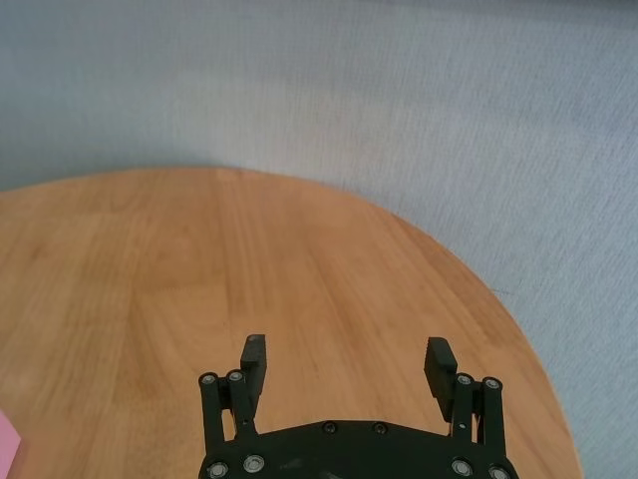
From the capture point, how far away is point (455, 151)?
45.5 centimetres

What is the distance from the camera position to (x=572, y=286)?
50.8 cm

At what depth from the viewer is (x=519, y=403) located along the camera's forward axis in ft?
0.86

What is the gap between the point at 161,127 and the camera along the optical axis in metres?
0.53

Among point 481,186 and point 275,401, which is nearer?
point 275,401

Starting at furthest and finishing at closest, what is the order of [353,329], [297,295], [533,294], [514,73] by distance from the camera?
[533,294] > [514,73] > [297,295] > [353,329]

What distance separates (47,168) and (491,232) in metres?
0.67

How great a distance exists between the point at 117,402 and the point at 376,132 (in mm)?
374

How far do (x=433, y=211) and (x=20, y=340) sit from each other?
0.43 metres

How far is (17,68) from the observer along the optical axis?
53.6 cm

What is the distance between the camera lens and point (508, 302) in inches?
21.43

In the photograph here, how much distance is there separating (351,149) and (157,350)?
0.32 meters

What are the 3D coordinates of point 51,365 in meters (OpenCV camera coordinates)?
(-0.178, 0.082, 0.259)

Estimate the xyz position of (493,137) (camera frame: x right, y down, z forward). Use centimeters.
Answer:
(19.5, -11.6, 43.6)

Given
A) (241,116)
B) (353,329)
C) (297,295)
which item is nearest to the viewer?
(353,329)

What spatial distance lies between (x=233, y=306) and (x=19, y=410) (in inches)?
5.79

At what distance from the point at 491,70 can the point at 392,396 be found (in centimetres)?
33.9

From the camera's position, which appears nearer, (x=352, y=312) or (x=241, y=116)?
(x=352, y=312)

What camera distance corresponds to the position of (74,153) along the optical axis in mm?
592

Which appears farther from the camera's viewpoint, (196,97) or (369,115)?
(196,97)

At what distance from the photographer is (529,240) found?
0.49 m

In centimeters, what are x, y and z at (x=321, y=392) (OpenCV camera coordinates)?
(0.2, 9.9, 25.8)

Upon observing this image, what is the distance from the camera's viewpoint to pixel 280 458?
98mm
